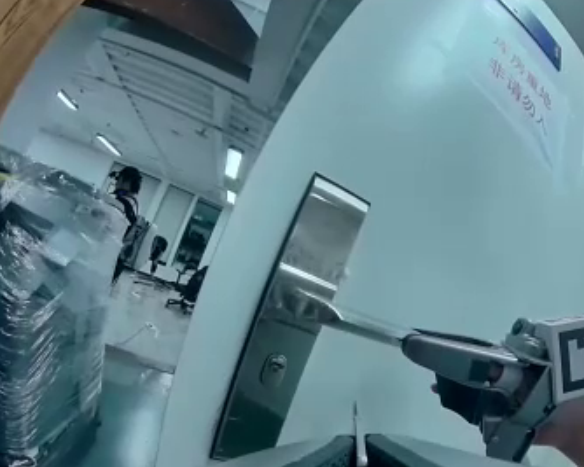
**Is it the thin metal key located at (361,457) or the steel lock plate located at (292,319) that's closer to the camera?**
thin metal key

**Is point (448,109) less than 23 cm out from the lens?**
Nope.

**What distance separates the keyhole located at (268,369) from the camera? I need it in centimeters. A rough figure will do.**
25

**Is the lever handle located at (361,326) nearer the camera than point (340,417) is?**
Yep.

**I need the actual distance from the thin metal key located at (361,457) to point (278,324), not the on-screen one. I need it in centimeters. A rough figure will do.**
19

